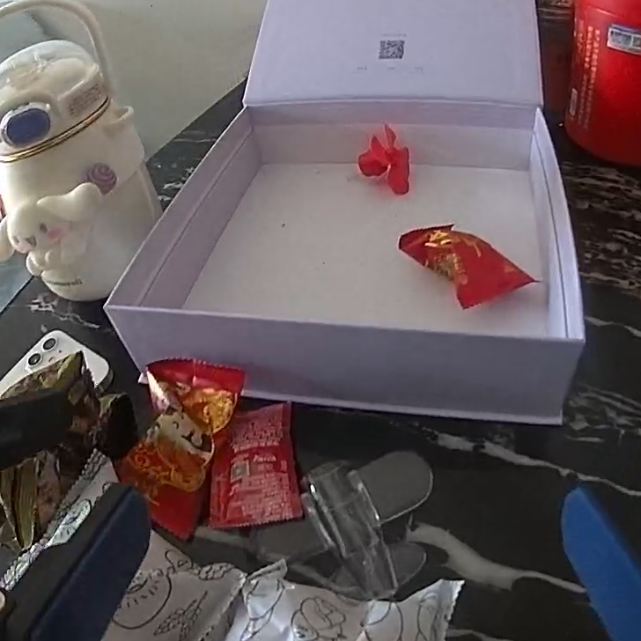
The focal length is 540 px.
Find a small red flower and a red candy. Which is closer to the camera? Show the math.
Small red flower: pixel (386, 157), depth ≈ 37.0 cm
Red candy: pixel (462, 266), depth ≈ 28.2 cm
Comparison: 28.2 < 37.0
Answer: red candy
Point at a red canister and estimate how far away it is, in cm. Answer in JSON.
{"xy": [629, 66], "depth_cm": 32.8}
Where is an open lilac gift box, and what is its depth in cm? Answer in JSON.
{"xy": [342, 368], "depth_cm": 24.7}
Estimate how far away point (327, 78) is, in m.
0.378
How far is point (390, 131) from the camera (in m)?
0.376
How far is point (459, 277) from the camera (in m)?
0.279
